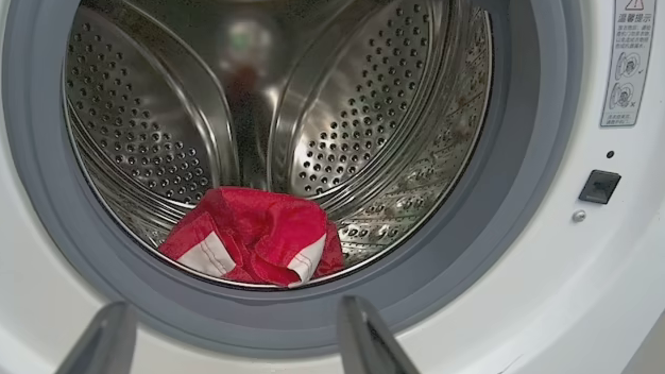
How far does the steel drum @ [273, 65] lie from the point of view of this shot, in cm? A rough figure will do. 61 cm
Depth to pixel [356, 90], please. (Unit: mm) 652 mm
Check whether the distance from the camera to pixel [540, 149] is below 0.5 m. Yes
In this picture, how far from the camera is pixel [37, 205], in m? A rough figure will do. 0.27 m
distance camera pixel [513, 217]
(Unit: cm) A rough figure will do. 35 cm
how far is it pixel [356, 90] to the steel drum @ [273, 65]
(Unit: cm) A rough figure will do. 11 cm
